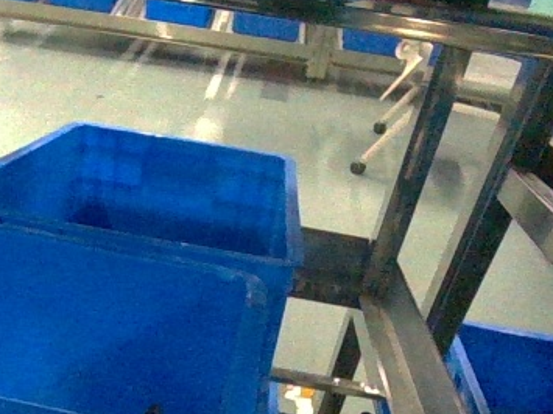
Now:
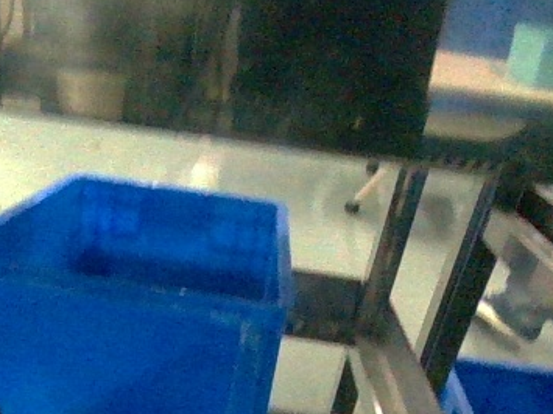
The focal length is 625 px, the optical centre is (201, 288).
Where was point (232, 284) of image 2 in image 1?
[236, 240]
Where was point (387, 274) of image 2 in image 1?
[395, 235]
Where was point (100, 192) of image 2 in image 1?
[102, 140]
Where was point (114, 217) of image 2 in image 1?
[116, 166]
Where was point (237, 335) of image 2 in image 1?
[243, 290]
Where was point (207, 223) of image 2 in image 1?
[212, 176]
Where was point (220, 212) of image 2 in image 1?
[226, 165]
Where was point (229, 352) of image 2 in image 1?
[234, 308]
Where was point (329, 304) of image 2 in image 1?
[334, 263]
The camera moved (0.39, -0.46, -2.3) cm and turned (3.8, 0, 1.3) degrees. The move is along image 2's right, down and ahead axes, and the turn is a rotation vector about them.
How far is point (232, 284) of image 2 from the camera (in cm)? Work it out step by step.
Same point in image 1: (236, 240)
Lens distortion: small
Corrected for the turn = (236, 240) rotated by (-3.8, 0, -1.3) degrees = (235, 281)
Disparity in x = 235 - 232 = 3 px, too small to triangulate
Depth by eye ~ 97.9 cm
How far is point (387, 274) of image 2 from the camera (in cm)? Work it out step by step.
Same point in image 1: (395, 235)
Lens distortion: small
Corrected for the turn = (395, 235) rotated by (-3.8, 0, -1.3) degrees = (394, 272)
Disparity in x = 394 - 387 = 7 px, too small to triangulate
Depth by eye ~ 91.6 cm
